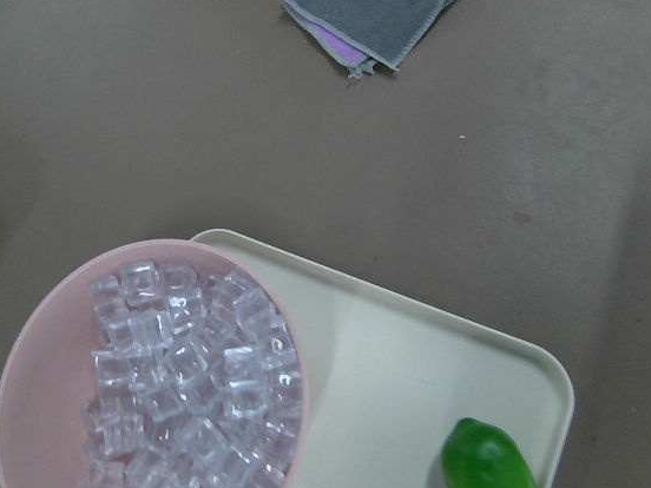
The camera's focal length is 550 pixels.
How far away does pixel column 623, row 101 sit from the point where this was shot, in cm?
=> 42.9 centimeters
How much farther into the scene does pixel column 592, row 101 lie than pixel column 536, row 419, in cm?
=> 6.7 centimeters
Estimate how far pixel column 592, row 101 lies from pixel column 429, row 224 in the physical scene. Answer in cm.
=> 16.1 centimeters
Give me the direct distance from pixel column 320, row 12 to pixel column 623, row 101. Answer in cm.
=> 26.6 centimeters
